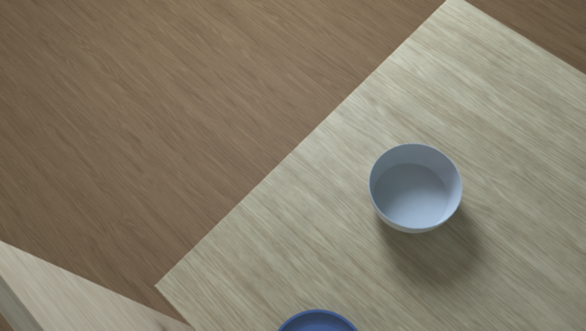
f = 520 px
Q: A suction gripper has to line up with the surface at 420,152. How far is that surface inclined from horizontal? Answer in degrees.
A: 81°.
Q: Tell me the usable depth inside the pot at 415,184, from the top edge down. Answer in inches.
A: 2.6in.
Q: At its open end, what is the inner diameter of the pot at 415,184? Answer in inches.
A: 6.6in.
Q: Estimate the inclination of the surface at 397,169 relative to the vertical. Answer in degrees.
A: 90°.
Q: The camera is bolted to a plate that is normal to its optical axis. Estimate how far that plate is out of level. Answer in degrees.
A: 24°.
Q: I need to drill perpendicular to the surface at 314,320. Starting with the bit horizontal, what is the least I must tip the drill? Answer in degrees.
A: 74°.
